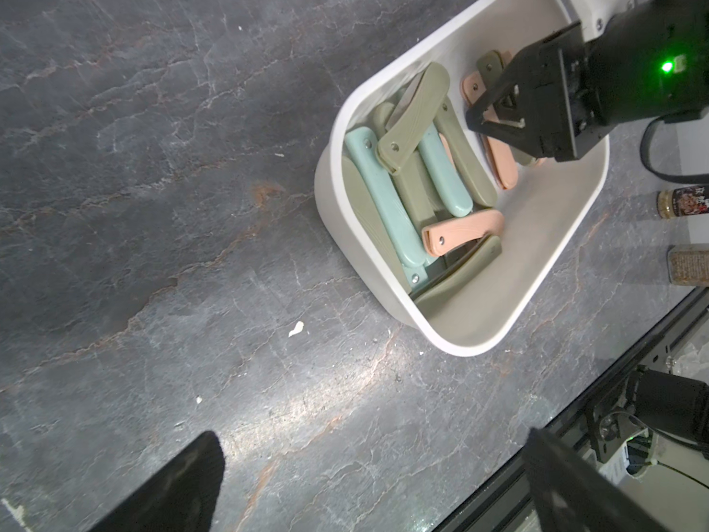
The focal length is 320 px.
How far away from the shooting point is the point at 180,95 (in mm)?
184

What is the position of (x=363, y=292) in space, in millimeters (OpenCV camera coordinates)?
(7, 18, 233)

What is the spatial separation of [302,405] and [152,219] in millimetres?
136

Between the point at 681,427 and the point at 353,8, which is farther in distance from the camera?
the point at 681,427

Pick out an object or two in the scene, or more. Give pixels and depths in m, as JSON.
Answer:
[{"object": "pink knife", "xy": [500, 165], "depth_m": 0.284}, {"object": "storage box", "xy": [473, 319], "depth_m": 0.220}]

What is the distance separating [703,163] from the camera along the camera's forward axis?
0.46 meters

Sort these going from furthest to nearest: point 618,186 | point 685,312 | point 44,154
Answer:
point 685,312 > point 618,186 > point 44,154

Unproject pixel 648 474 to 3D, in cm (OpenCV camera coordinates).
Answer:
(39.0, 25.8, 40.5)

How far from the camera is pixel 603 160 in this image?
0.850 ft

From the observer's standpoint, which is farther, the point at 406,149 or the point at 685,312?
the point at 685,312

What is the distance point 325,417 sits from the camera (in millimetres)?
220

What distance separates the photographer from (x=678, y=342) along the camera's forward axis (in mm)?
444

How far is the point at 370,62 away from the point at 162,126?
0.15 metres

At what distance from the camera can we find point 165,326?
181 millimetres

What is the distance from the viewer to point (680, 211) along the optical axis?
41.5 cm

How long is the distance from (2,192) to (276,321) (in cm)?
13.8

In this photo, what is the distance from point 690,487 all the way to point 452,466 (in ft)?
1.64

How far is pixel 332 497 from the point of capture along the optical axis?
0.728 feet
